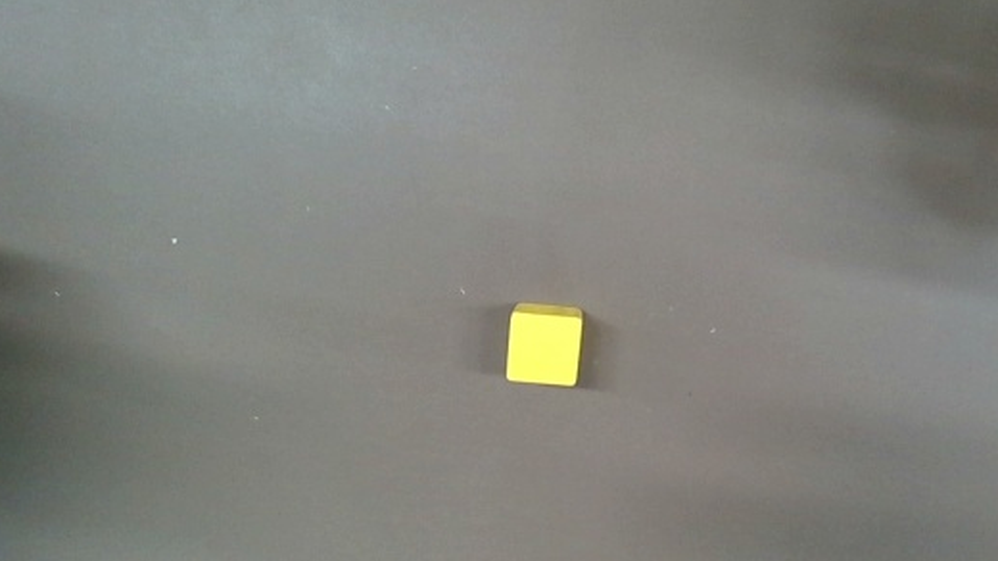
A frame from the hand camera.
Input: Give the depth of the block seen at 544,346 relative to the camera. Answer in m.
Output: 0.522
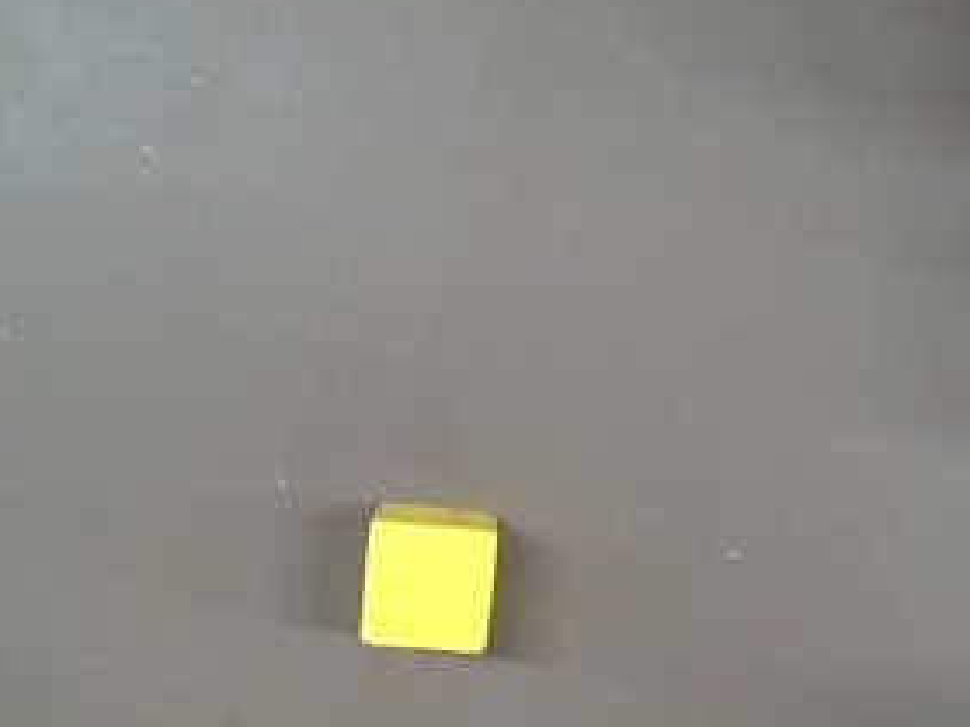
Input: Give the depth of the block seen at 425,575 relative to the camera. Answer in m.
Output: 0.523
